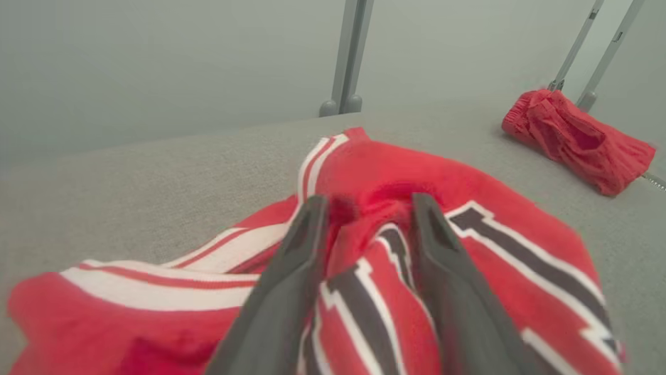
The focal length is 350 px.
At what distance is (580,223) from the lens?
0.284 meters

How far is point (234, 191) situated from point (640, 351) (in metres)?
0.284

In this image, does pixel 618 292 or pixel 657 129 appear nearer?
pixel 618 292

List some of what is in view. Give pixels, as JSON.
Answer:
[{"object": "garment", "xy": [524, 250]}]

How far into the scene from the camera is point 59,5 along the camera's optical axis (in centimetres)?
42.7

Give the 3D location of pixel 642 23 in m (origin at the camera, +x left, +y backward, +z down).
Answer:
(-0.918, -0.901, -0.491)

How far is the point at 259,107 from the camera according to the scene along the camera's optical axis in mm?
649

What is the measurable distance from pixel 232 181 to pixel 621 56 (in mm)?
1267

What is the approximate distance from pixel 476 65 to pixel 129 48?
2.617 ft

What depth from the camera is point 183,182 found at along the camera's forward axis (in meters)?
0.259

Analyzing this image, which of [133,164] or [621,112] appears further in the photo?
[621,112]

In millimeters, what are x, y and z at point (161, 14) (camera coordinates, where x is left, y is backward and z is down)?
(230, -487, -233)

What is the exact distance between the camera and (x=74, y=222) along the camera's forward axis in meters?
0.216

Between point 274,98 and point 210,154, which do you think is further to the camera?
point 274,98

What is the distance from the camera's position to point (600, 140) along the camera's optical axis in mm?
328

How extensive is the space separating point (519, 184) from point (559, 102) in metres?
0.127

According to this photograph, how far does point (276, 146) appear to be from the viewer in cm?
32.0

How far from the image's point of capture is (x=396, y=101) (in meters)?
0.842
